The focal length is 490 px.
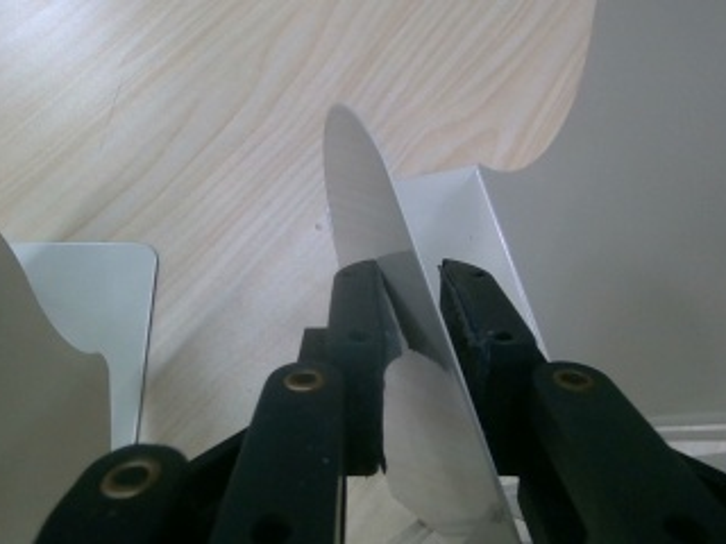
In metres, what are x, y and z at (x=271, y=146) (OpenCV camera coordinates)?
(-0.048, -0.066, 0.257)

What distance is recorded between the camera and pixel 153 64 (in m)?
0.267

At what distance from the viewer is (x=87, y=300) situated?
0.729 feet

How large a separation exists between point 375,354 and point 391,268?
0.029m

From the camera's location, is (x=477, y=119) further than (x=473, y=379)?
Yes

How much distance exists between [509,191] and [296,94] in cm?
12.6

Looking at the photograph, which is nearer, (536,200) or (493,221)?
(536,200)

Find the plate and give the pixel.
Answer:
(361, 180)

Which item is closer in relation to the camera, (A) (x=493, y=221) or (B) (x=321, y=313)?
(B) (x=321, y=313)

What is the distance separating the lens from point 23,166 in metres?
0.241

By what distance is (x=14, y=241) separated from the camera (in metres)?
0.228

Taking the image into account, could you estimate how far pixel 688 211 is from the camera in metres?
0.160

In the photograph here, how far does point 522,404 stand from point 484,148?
21.5 cm

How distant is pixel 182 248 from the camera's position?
235 mm

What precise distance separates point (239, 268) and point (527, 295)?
0.140m

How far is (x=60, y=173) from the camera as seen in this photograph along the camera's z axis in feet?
0.791

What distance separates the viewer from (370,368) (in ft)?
0.255

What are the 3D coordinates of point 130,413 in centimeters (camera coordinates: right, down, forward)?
(-9.9, 6.1, 20.9)
